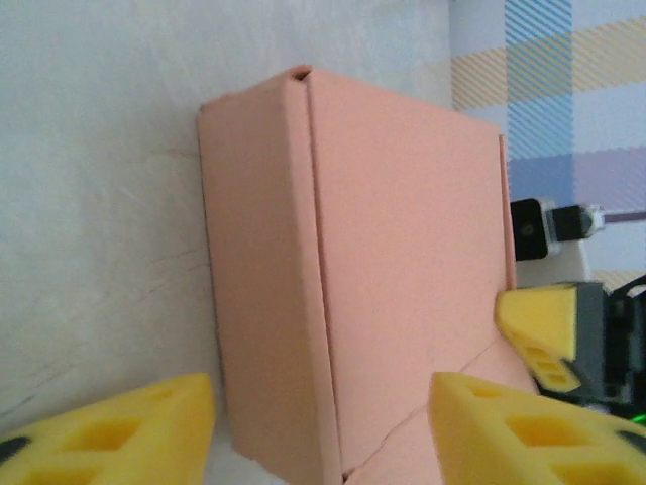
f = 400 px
[request] How much should the hand move in the plane at right angles to the fingers to point right at the box at x=357, y=201, in millimeters?
[reply] Approximately 10 millimetres to the right and 36 millimetres up.
[request] With 13 millimetres more along my pointing direction, would I still be short of the box at x=357, y=201? True or false?
[reply] true
